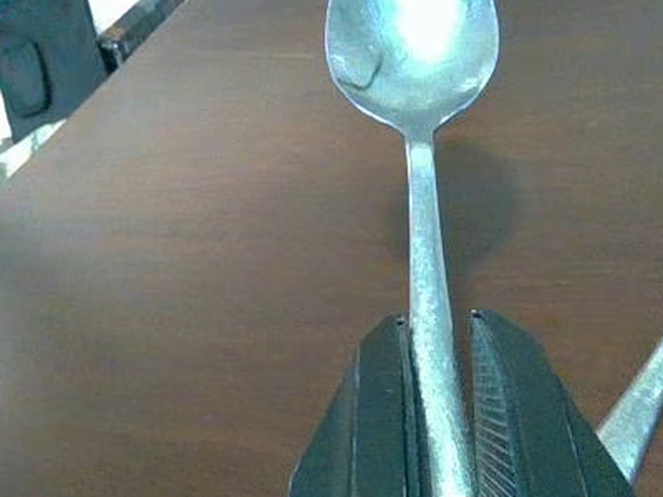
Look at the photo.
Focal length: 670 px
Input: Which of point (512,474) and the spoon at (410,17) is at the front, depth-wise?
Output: point (512,474)
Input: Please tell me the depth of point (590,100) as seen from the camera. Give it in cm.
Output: 20.8
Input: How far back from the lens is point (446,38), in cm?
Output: 15.6
